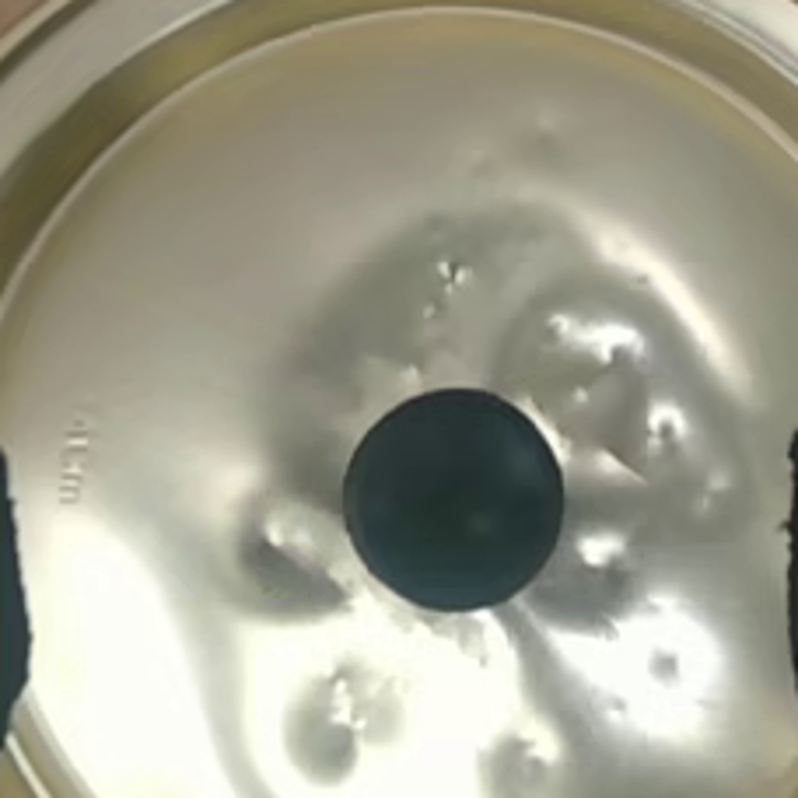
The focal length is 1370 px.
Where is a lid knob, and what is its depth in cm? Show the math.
Position in the image: (453, 495)
Endpoints: (378, 423), (531, 576)
Apparent span = sqrt((531 - 378)**2 + (576 - 423)**2) = 216 px
Real span ~ 2.6 cm
Distance = focal length * real span / apparent span = 1370 * 2.6 / 216 = 16.5 cm
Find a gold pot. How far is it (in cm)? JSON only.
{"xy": [376, 138], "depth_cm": 18.8}
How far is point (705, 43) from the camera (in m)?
0.194
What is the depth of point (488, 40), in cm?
19.4
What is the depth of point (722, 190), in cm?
19.1
